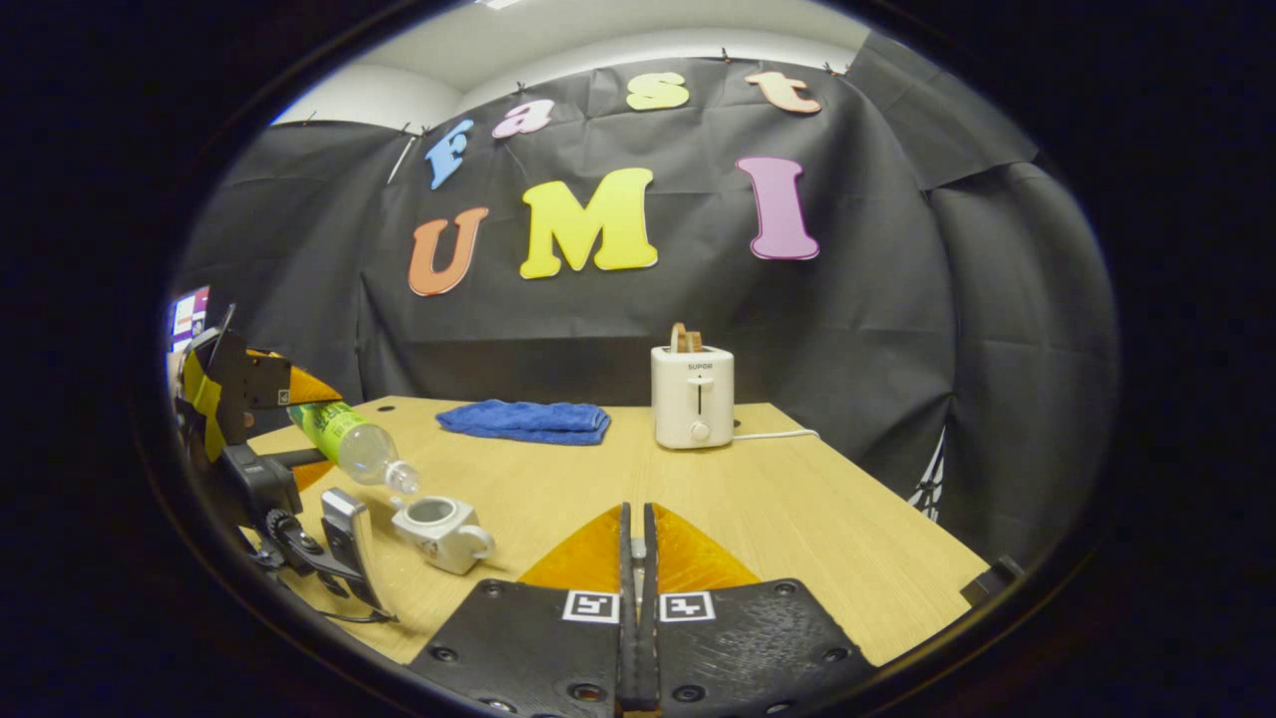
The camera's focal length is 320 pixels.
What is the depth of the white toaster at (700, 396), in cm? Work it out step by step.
Physical size: about 12.7 cm
Opposite edges: (652, 396), (733, 396)
Apparent size = 733 - 652 = 81 px
Distance from the camera = focal length * physical size / apparent size = 320 * 12.7 / 81 = 50.2 cm
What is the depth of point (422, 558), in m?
0.181
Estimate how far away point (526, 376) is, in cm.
76.7
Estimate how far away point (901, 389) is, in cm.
57.2
